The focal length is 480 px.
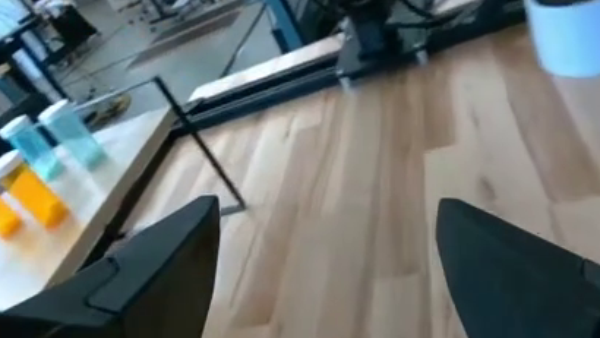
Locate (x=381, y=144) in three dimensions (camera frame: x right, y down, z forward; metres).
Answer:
(0.089, -0.028, 0.523)

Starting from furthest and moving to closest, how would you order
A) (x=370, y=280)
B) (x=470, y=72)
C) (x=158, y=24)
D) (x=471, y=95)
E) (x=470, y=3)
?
(x=158, y=24) → (x=470, y=3) → (x=470, y=72) → (x=471, y=95) → (x=370, y=280)

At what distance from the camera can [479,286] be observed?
8.9 centimetres

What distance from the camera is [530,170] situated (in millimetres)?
397

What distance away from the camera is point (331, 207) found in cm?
47.9

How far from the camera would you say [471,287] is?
92 mm

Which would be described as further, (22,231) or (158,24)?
(158,24)

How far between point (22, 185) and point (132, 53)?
4.88m

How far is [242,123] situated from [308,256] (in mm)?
341

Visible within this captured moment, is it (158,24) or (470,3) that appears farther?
(158,24)

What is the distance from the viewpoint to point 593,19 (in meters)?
0.41

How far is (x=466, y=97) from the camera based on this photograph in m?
0.52

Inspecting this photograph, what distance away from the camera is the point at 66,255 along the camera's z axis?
33.0 cm

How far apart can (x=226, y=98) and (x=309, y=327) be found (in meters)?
0.50

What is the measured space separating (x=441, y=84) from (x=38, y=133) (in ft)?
1.46

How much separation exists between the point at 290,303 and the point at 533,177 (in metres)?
0.23

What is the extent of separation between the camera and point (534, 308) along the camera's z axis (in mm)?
73

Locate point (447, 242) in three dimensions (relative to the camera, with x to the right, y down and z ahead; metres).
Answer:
(0.031, 0.016, 0.103)

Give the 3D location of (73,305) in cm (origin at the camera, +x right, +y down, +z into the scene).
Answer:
(-2.8, 1.7, 5.9)

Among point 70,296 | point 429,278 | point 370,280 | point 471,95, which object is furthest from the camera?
point 471,95

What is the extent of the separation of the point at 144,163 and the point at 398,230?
231mm

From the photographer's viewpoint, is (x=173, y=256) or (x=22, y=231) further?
(x=22, y=231)

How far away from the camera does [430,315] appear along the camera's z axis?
33.9cm
